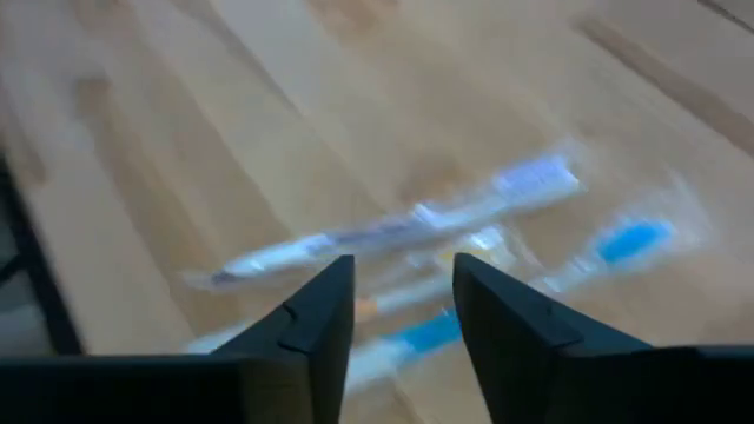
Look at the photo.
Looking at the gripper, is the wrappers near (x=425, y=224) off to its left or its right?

right

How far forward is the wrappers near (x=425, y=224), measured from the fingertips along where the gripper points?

about 78 mm

